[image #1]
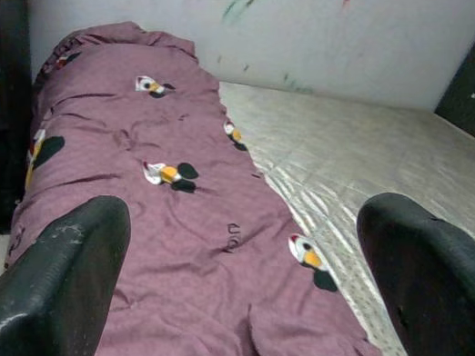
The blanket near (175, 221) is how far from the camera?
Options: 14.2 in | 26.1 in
26.1 in
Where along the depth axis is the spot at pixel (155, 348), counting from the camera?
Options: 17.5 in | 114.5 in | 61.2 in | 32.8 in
17.5 in
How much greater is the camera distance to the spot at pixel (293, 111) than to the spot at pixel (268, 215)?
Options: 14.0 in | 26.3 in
26.3 in
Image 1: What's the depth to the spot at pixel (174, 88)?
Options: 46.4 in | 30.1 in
46.4 in
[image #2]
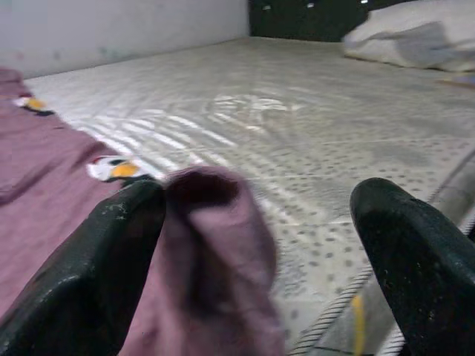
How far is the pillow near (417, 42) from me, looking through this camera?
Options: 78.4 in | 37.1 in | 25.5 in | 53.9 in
37.1 in
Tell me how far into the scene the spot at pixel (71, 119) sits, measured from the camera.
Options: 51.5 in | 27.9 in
27.9 in
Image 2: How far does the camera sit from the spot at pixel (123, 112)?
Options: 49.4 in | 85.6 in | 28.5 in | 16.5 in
28.5 in
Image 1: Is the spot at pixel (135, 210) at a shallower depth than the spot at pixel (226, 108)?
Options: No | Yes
Yes
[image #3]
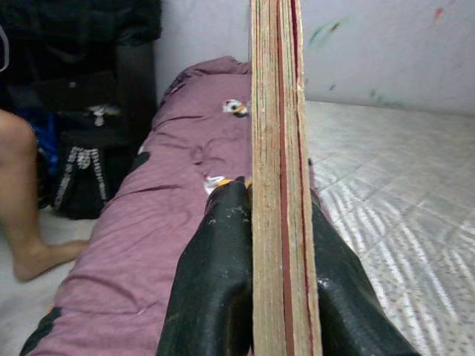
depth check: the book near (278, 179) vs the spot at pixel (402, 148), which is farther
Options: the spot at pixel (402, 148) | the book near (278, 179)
the spot at pixel (402, 148)
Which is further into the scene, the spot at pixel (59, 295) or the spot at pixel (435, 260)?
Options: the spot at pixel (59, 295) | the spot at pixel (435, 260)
the spot at pixel (435, 260)
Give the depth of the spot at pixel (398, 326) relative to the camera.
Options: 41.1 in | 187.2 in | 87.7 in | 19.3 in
19.3 in
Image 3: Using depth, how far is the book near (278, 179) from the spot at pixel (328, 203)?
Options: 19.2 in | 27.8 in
27.8 in
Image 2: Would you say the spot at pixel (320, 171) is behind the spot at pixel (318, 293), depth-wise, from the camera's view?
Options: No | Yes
Yes
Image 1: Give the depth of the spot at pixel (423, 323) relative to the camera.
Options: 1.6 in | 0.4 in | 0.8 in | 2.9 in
2.9 in
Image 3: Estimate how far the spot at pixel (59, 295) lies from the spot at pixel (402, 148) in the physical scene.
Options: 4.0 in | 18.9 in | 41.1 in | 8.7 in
41.1 in
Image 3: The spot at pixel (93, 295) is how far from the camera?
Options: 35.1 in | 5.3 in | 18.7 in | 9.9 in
18.7 in
